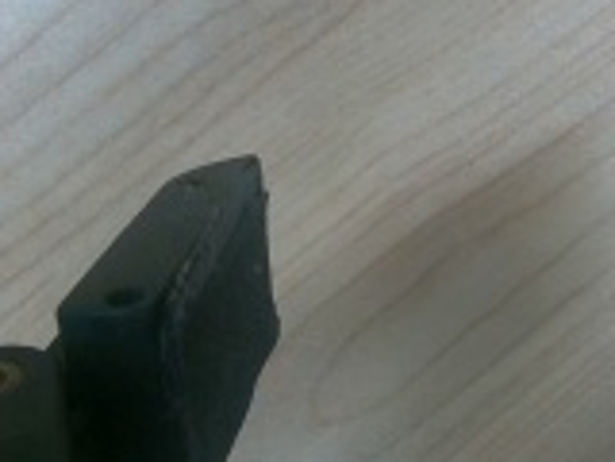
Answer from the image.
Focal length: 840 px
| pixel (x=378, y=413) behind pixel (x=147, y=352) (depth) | 2.5 inches |
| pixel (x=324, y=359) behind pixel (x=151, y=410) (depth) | 2.4 inches |
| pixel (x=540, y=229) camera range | 5.2 inches |
